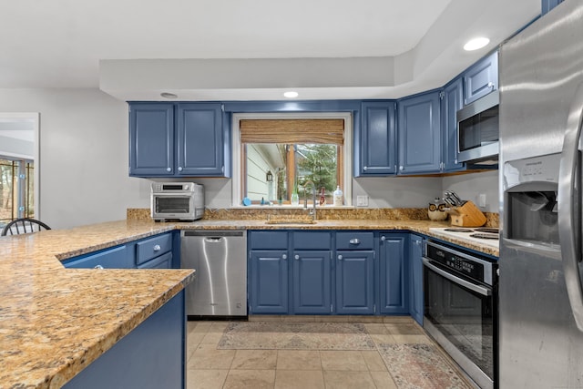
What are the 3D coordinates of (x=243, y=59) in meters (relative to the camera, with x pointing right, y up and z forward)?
(-0.43, 1.22, 2.88)

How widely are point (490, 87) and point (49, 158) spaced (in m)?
4.29

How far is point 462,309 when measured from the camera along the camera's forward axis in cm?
191

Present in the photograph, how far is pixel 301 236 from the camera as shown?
9.36 feet

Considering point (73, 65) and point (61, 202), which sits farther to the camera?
point (61, 202)

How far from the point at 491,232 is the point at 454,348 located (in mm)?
836

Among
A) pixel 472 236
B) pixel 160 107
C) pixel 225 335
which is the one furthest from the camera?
pixel 160 107

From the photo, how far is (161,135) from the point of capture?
126 inches

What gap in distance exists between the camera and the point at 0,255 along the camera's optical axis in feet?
4.69

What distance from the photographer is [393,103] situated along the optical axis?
3.17 metres

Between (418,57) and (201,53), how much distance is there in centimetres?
183

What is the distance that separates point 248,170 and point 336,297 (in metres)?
1.72

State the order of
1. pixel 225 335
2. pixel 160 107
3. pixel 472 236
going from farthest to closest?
1. pixel 160 107
2. pixel 225 335
3. pixel 472 236

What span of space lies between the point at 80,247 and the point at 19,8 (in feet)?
5.77

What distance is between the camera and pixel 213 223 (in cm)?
302

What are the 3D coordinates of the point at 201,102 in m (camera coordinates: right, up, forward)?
(-0.90, 0.92, 3.21)

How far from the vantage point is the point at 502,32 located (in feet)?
6.35

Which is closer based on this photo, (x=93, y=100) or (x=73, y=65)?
(x=73, y=65)

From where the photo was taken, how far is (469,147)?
231 cm

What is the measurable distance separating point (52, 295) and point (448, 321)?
7.08 ft

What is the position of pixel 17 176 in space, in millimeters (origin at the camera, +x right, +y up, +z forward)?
(-5905, 393, 6883)

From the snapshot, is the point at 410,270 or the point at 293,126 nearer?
the point at 410,270

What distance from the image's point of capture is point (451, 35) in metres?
2.08
